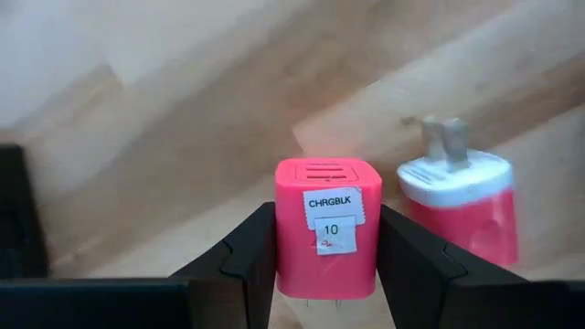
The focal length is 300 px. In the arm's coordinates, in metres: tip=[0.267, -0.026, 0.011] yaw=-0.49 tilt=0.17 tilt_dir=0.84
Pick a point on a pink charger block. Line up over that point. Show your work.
Pink charger block: at (328, 239)
Spot straight below the gripper: (321, 218)
Gap right in the image ≈ 0.000 m
Gap up in the image ≈ 0.001 m
Image right, in the arm's axes = (cos(yaw), sin(yaw)) = (cos(-0.49), sin(-0.49)) = (0.882, -0.471)
Image up, in the arm's axes = (-sin(yaw), cos(yaw)) = (0.471, 0.882)
Move = gap right · image right + gap up · image up = 0.000 · (0.882, -0.471) + 0.001 · (0.471, 0.882) = (0.000, 0.001) m
Goal = tip + move = (0.267, -0.026) + (0.000, 0.001) = (0.267, -0.025) m
Length of the move = √(0.000² + 0.001²) = 0.001 m
Already lined up (within 0.02 m)? 0.001 < 0.02, so yes
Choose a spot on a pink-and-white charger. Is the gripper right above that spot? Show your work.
Pink-and-white charger: at (457, 206)
Spot straight below the gripper: (321, 218)
Gap right in the image ≈ 0.043 m
Gap up in the image ≈ 0.009 m
Image right, in the arm's axes = (cos(yaw), sin(yaw)) = (cos(-0.49), sin(-0.49)) = (0.882, -0.471)
Image up, in the arm's axes = (-sin(yaw), cos(yaw)) = (0.471, 0.882)
Move = gap right · image right + gap up · image up = 0.043 · (0.882, -0.471) + 0.009 · (0.471, 0.882) = (0.042, -0.012) m
Goal = tip + move = (0.267, -0.026) + (0.042, -0.012) = (0.309, -0.038) m
Length of the move = √(0.042² + (-0.012)²) = 0.044 m
Lined up (within 0.02 m)? 0.044 ≥ 0.02, so no
